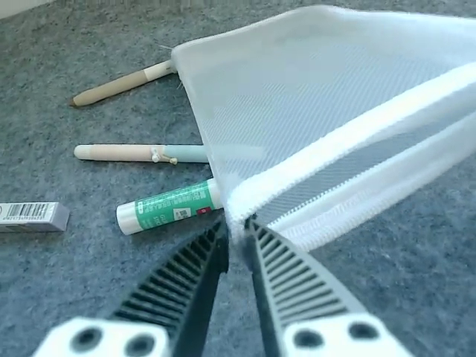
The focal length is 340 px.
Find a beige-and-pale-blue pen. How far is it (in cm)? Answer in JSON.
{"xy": [141, 152], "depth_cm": 23.1}
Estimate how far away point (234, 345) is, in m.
0.18
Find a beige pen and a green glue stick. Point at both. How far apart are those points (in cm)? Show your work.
Beige pen: pixel (122, 84), depth ≈ 27.1 cm
Green glue stick: pixel (168, 207), depth ≈ 20.1 cm
Gap across the image ≈ 10.6 cm
Depth gap = 27.1 - 20.1 = 7.0 cm
Total distance = √(gap across the image² + depth gap²) = √(10.6² + 7.0²) = 12.7 cm
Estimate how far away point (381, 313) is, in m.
0.18
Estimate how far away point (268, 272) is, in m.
0.10
